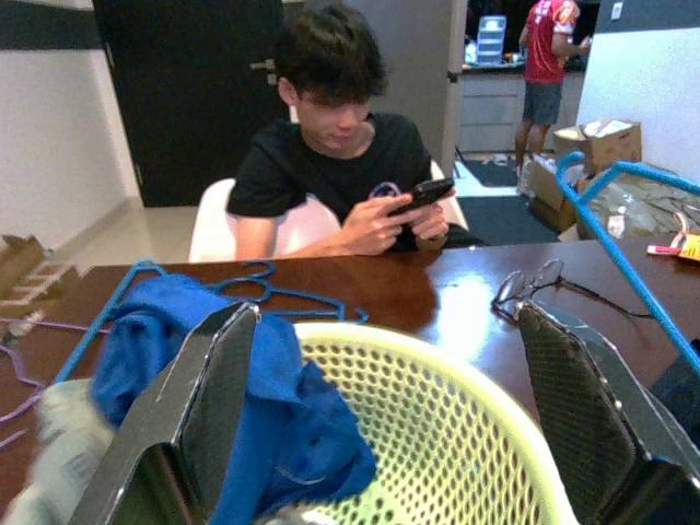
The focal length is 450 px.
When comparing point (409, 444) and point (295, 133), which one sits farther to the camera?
point (295, 133)

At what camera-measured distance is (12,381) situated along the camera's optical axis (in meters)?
0.45

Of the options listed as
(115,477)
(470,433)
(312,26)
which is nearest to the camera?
(115,477)

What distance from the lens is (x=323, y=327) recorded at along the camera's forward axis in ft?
1.24

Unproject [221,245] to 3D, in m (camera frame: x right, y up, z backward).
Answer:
(-0.248, 0.025, -0.838)

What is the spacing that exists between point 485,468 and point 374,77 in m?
0.64

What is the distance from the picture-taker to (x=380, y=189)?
92.4 centimetres

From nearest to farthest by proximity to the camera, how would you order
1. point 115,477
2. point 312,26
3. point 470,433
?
point 115,477, point 470,433, point 312,26

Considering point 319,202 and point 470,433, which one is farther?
point 319,202

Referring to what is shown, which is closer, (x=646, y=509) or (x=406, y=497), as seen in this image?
(x=646, y=509)

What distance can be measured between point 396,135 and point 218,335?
0.89m

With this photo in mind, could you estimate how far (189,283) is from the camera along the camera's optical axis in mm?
347

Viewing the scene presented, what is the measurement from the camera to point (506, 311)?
54.1 centimetres

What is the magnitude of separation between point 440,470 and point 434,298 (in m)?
0.29

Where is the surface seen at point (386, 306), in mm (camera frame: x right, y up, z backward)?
(44, -62, -573)

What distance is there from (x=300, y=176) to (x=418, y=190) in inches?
12.91

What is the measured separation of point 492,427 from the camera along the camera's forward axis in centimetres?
28.3

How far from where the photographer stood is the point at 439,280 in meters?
0.62

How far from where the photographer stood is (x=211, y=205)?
2.774ft

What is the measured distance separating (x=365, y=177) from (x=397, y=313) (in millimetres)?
424

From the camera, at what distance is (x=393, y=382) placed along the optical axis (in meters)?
0.35

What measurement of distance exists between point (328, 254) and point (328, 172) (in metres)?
0.23

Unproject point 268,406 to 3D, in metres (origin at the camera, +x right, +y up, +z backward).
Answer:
(-0.055, -0.096, -0.287)
